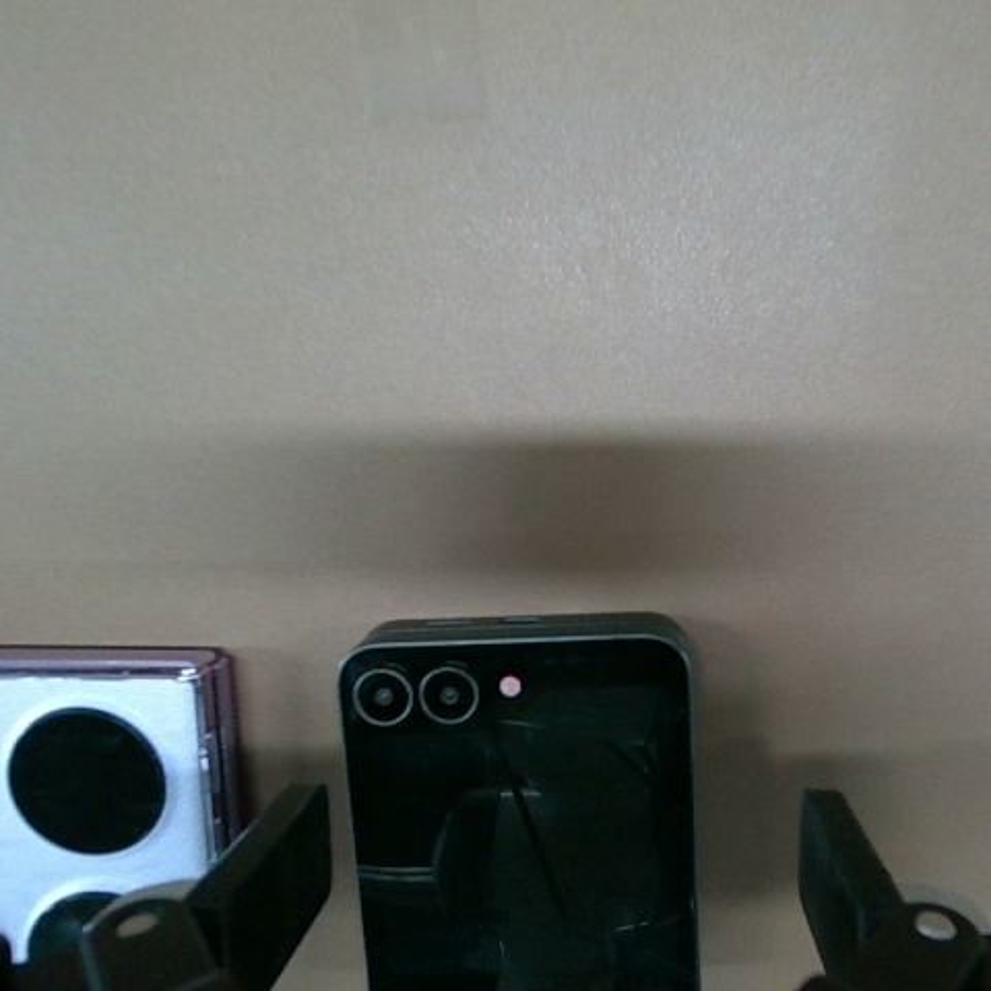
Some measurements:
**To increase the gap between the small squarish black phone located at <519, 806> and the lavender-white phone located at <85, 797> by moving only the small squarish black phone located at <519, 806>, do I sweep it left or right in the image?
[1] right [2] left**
[1]

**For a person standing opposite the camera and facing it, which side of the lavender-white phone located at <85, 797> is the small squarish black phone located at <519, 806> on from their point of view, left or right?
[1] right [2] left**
[2]

